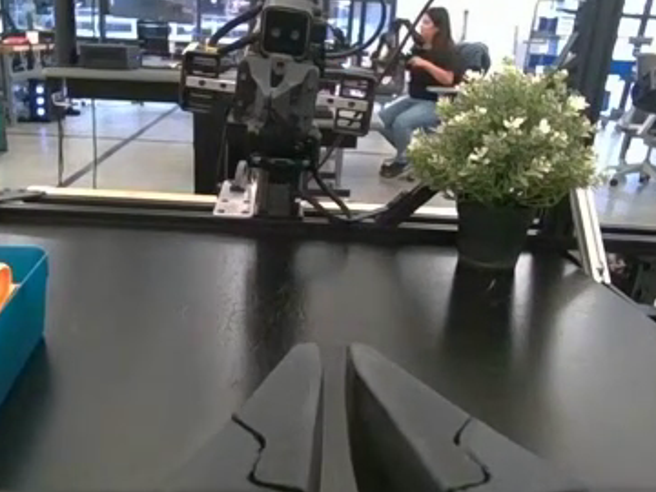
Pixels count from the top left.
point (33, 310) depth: 419 mm
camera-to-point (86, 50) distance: 1329 mm
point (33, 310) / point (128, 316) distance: 90 mm
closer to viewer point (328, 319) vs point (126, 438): point (126, 438)
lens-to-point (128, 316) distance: 496 mm
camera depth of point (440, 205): 848 mm
